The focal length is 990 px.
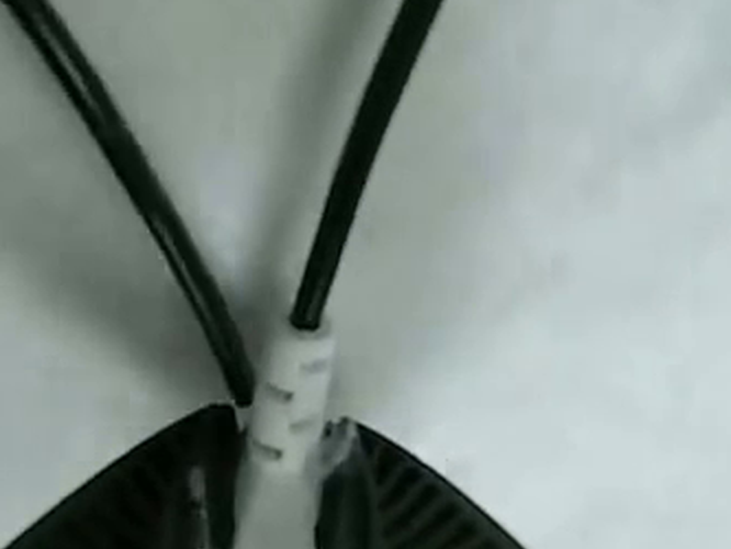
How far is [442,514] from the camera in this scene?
10.9 cm

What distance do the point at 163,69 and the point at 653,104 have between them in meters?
0.05

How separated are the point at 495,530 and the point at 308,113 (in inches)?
1.93

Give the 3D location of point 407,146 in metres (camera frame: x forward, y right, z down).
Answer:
(0.104, 0.004, -0.013)

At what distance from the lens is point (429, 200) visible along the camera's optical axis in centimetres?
10.7

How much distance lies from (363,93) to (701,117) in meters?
0.03

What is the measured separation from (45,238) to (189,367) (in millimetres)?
23

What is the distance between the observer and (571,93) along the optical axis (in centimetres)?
10.0

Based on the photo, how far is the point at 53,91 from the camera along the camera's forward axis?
0.10 metres

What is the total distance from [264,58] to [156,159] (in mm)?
17

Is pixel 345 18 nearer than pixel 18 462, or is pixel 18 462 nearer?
pixel 345 18

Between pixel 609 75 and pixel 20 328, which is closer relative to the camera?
pixel 609 75

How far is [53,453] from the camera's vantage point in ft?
0.43

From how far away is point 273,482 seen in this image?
11.6 centimetres

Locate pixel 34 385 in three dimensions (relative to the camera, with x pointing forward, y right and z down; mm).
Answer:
(125, -43, 14)

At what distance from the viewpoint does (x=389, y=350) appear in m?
0.12

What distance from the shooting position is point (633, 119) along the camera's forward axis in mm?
101

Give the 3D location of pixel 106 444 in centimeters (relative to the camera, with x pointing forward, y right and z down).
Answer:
(13.0, -3.4, 2.3)

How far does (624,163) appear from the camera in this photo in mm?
103

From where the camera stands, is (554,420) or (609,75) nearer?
(609,75)
